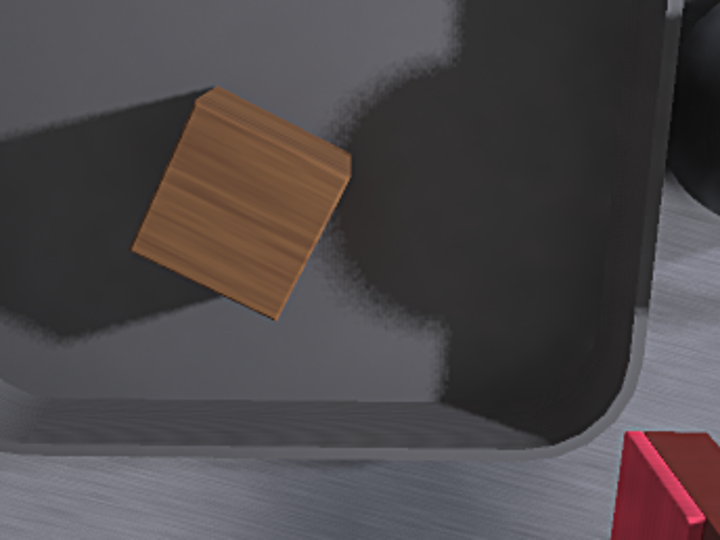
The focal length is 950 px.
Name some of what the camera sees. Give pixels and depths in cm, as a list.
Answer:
- tray [323, 15]: 31.3 cm
- block [241, 201]: 27.9 cm

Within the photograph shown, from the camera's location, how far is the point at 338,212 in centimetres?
33.0

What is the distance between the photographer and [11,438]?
31.3 centimetres

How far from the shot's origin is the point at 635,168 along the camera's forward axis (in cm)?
30.3

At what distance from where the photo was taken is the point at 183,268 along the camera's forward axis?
0.28 meters

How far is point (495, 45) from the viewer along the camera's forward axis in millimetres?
316

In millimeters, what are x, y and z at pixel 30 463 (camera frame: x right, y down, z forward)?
(-128, 75, 359)

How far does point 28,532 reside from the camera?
36.7cm

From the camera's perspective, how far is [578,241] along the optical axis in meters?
0.33

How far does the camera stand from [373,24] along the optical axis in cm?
31.4
